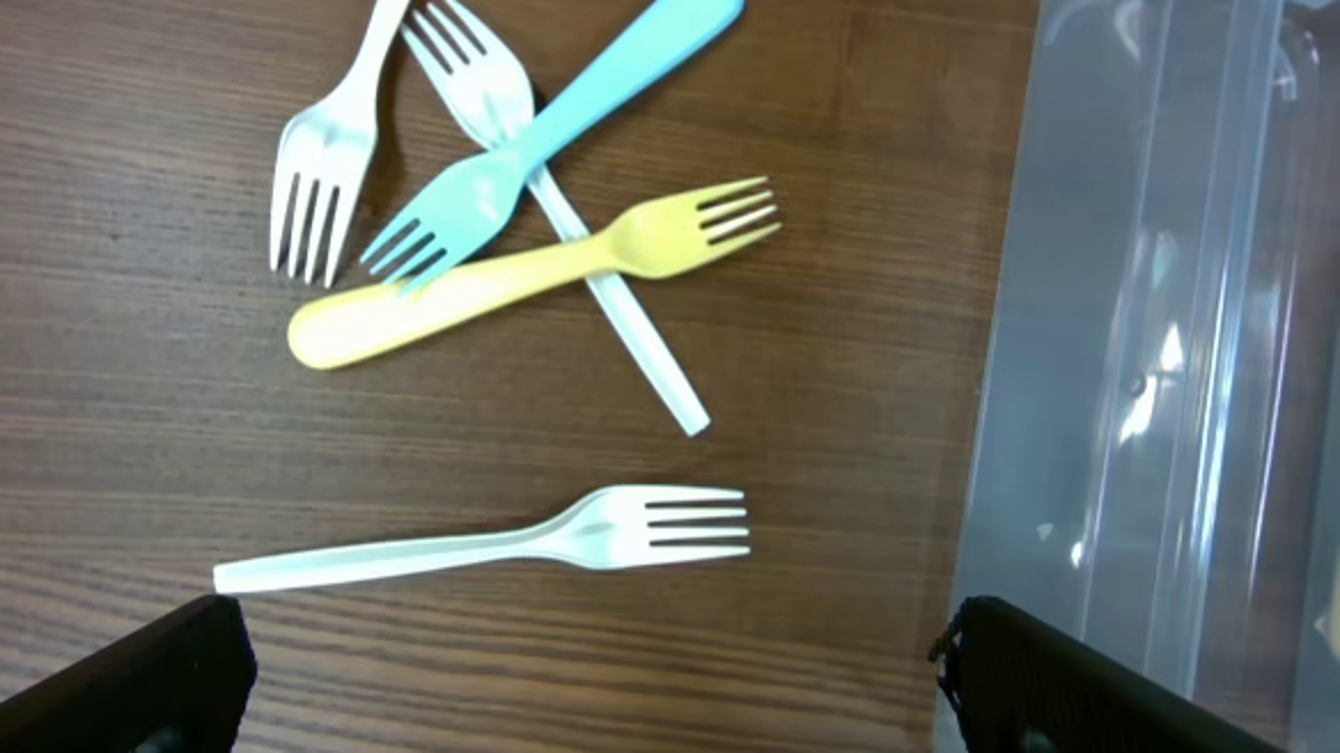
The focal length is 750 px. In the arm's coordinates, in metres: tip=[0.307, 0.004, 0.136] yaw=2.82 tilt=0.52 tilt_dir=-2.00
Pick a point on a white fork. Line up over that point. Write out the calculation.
White fork: pixel (613, 529)
Where the gripper would land: (576, 501)
Offset right in the picture ≈ 0.013 m
Offset up in the picture ≈ -0.009 m
Picture right, in the arm's axes = (cos(yaw), sin(yaw)) = (cos(2.82), sin(2.82)) = (-0.949, 0.316)
Picture up, in the arm's axes = (-sin(yaw), cos(yaw)) = (-0.316, -0.949)
Move = offset right × picture right + offset up × picture up = 0.013 × (-0.949, 0.316) + (-0.009) × (-0.316, -0.949) = (-0.009, 0.013) m
Target = tip + move = (0.307, 0.004) + (-0.009, 0.013) = (0.298, 0.017) m
Length of the move = √((-0.009)² + 0.013²) = 0.016 m
Lined up before moving (within 0.02 m)? 0.016 < 0.02, so yes
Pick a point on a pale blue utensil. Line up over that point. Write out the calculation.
Pale blue utensil: pixel (455, 216)
Where the gripper would land: (576, 501)
Offset right in the picture ≈ -0.039 m
Offset up in the picture ≈ 0.088 m
Picture right, in the arm's axes = (cos(yaw), sin(yaw)) = (cos(2.82), sin(2.82)) = (-0.949, 0.316)
Picture up, in the arm's axes = (-sin(yaw), cos(yaw)) = (-0.316, -0.949)
Move = offset right × picture right + offset up × picture up = -0.039 × (-0.949, 0.316) + 0.088 × (-0.316, -0.949) = (0.009, -0.096) m
Target = tip + move = (0.307, 0.004) + (0.009, -0.096) = (0.316, -0.092) m
Length of the move = √(0.009² + (-0.096)²) = 0.096 m
Lined up before moving (within 0.02 m)? 0.096 ≥ 0.02, so no
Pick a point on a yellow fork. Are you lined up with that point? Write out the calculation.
Yellow fork: pixel (659, 242)
Where the gripper would land: (576, 501)
Offset right in the picture ≈ 0.026 m
Offset up in the picture ≈ 0.083 m
Picture right, in the arm's axes = (cos(yaw), sin(yaw)) = (cos(2.82), sin(2.82)) = (-0.949, 0.316)
Picture up, in the arm's axes = (-sin(yaw), cos(yaw)) = (-0.316, -0.949)
Move = offset right × picture right + offset up × picture up = 0.026 × (-0.949, 0.316) + 0.083 × (-0.316, -0.949) = (-0.051, -0.071) m
Target = tip + move = (0.307, 0.004) + (-0.051, -0.071) = (0.256, -0.067) m
Length of the move = √((-0.051)² + (-0.071)²) = 0.087 m
Lined up (within 0.02 m)? 0.087 ≥ 0.02, so no
